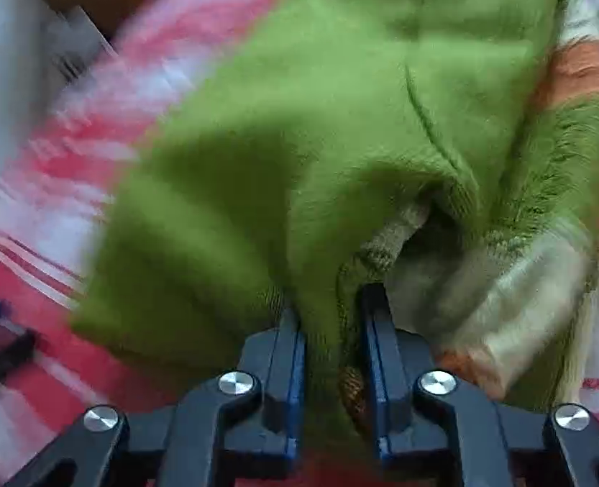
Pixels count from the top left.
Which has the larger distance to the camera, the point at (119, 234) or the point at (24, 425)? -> point at (24, 425)
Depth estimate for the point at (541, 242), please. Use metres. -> 0.104
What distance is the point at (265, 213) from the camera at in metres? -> 0.138
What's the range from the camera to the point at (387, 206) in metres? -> 0.107
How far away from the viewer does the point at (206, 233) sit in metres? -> 0.146
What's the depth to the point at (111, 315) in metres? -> 0.169
